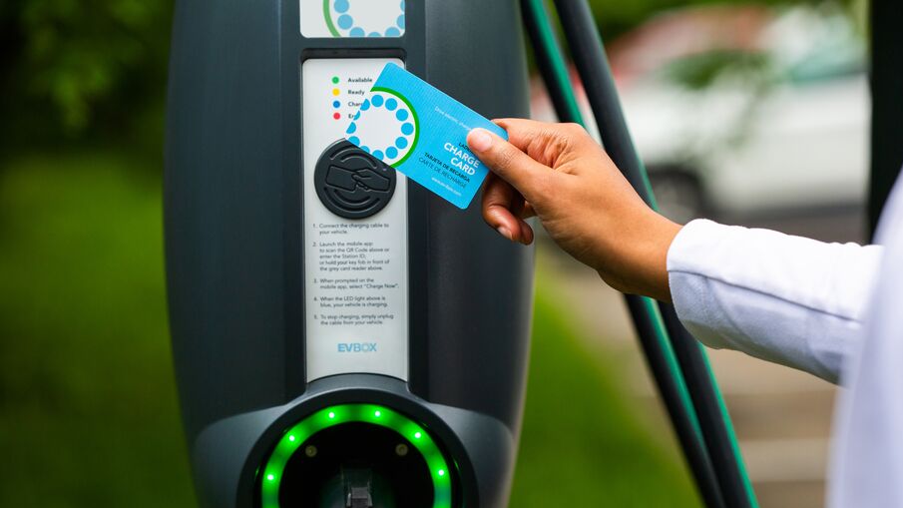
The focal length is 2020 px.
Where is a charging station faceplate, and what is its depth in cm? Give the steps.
Position in the image: (352, 241)
Edges: (334, 58), (364, 369)
Span in the image = sqrt((364 - 334)^2 + (369 - 58)^2) = 312 px
Real span ≈ 20.3 cm
Depth = focal length * real span / span in the image = 2020 * 20.3 / 312 = 131.4 cm
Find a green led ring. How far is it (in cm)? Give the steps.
Position in the image: (333, 420)
Edges: (261, 500), (449, 490)
Span in the image = sqrt((449 - 261)^2 + (500 - 490)^2) = 188 px
Real span ≈ 12.3 cm
Depth = focal length * real span / span in the image = 2020 * 12.3 / 188 = 132.2 cm
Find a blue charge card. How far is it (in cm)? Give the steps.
Position in the image: (422, 135)
Edges: (370, 93), (480, 183)
Span in the image = sqrt((480 - 370)^2 + (183 - 93)^2) = 142 px
Real span ≈ 8.9 cm
Depth = focal length * real span / span in the image = 2020 * 8.9 / 142 = 126.6 cm
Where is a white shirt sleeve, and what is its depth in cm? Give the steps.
Position in the image: (771, 293)
Edges: (668, 265), (863, 315)
Span in the image = sqrt((863 - 668)^2 + (315 - 265)^2) = 201 px
Real span ≈ 11.8 cm
Depth = focal length * real span / span in the image = 2020 * 11.8 / 201 = 118.6 cm
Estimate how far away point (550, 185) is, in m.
1.248
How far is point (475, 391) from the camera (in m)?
1.356
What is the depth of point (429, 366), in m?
1.324
